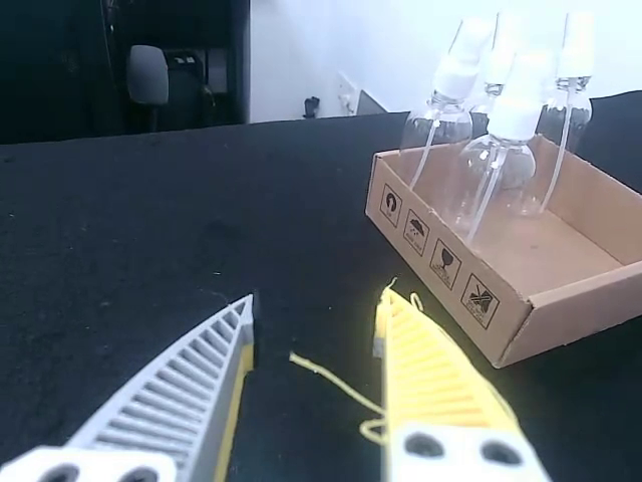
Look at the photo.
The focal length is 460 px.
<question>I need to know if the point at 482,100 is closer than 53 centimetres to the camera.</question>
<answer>Yes</answer>
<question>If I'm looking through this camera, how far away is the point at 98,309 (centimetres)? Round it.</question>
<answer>Estimated at 26 centimetres.</answer>
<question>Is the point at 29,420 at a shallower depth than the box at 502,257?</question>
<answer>Yes</answer>
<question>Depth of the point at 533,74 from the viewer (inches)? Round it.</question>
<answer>The point at 533,74 sits about 8 inches away.</answer>
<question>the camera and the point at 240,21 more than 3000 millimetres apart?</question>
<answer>No</answer>
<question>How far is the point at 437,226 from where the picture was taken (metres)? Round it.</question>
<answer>Roughly 0.26 metres.</answer>
